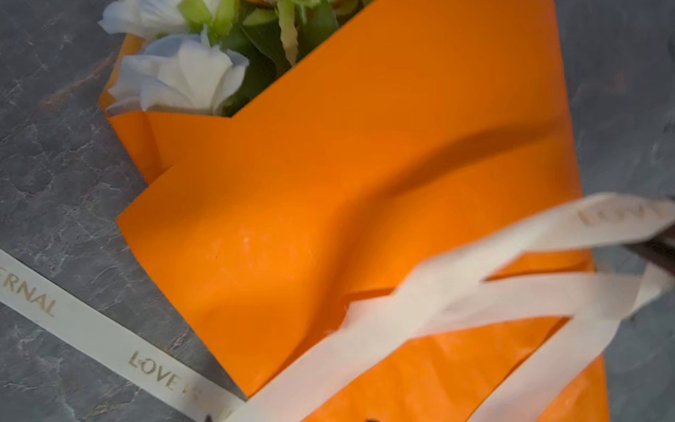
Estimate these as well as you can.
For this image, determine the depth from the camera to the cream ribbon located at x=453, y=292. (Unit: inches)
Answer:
I'd estimate 7.3 in.
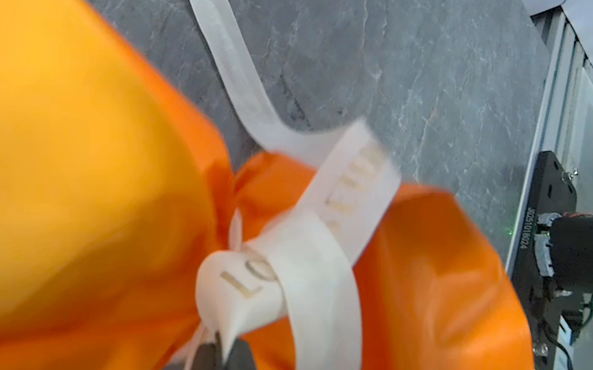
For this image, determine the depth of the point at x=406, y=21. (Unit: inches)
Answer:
I'd estimate 13.6 in.
